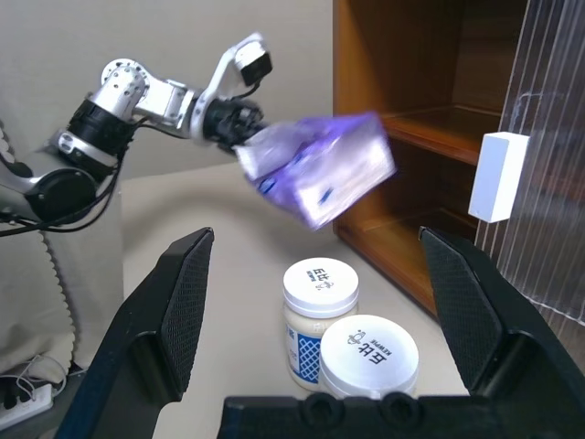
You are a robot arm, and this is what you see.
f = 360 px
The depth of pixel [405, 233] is 0.431 m.
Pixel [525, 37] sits 0.203 m from the camera.
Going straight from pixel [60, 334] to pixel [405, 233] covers 1.005 m.
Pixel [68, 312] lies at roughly 0.986 m from the camera.
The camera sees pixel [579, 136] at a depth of 0.191 m.
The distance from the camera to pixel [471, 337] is 0.077 m.
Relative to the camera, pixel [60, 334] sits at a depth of 0.994 m.
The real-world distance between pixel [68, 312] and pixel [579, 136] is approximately 1.143 m.
